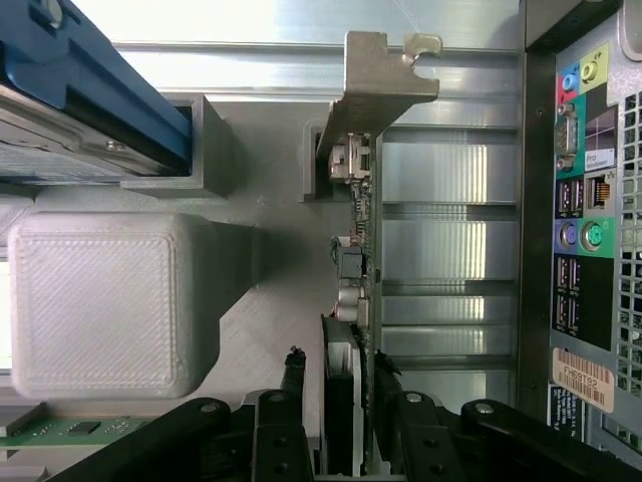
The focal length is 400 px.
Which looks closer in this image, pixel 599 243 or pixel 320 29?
pixel 599 243

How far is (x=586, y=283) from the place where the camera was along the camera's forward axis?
0.553ft

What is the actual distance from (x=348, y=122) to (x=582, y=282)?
5.40 inches

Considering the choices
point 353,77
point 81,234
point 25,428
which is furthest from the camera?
point 25,428

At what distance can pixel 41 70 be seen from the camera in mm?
72

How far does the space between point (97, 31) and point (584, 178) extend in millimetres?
185

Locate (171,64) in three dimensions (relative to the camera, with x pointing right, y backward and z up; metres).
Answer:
(-0.076, -0.200, 0.092)

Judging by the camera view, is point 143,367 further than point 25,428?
No

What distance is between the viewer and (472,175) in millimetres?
205

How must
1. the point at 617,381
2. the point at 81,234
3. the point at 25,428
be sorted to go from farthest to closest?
the point at 25,428, the point at 617,381, the point at 81,234

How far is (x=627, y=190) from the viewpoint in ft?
0.483

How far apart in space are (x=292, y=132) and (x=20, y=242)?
153 millimetres

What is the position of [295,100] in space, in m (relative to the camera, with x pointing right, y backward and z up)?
(-0.013, -0.202, 0.074)

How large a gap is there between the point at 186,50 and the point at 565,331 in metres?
0.230

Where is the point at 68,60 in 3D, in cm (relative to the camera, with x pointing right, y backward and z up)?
(-5.1, -7.9, 3.7)

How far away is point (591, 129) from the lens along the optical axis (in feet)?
0.540

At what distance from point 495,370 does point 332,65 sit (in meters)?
0.180

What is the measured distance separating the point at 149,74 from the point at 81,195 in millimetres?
70

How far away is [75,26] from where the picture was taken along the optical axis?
0.080 metres

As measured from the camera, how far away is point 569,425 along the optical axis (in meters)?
0.194

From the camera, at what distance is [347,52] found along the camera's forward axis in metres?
0.076

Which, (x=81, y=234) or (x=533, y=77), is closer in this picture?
(x=81, y=234)

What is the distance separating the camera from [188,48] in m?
0.200
